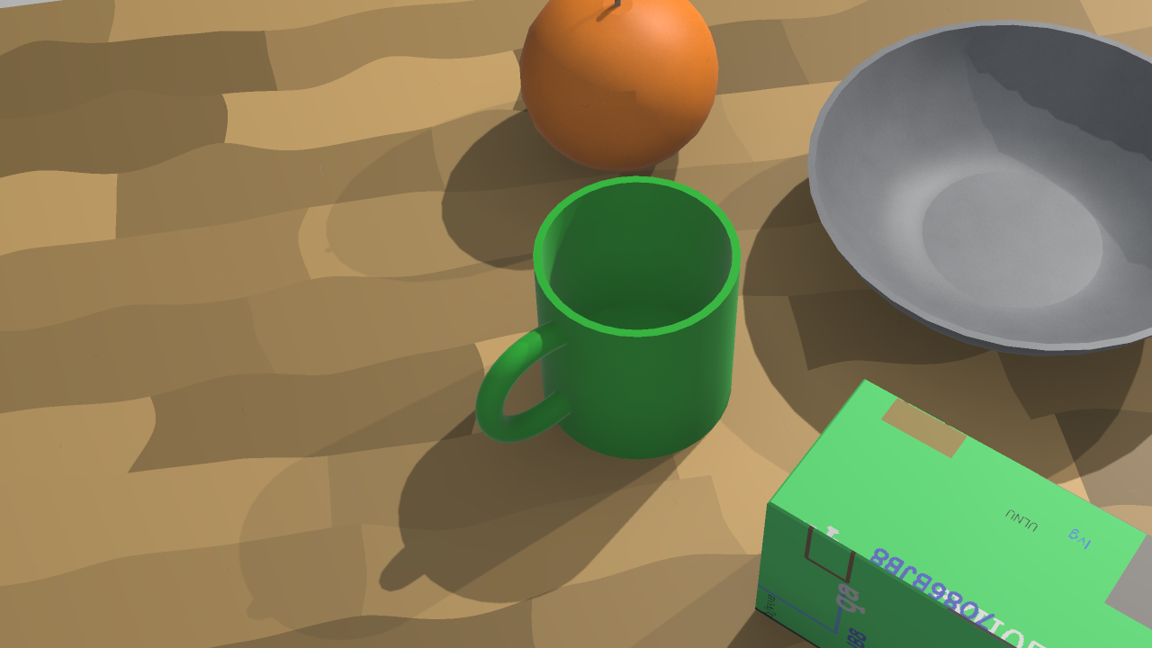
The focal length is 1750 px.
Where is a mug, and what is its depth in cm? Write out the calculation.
Location: (625, 283)
Edges: (596, 451), (632, 177)
Span in pixels = √((632 − 596)² + (451 − 177)²) = 276 px
True span ≈ 10.2 cm
Distance from the camera = focal length × true span ÷ span in pixels = 1750 × 10.2 ÷ 276 = 64.7 cm
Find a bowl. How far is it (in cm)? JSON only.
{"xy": [996, 184], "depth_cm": 72.4}
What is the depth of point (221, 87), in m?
0.78
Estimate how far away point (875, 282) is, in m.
0.65
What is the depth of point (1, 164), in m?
0.75
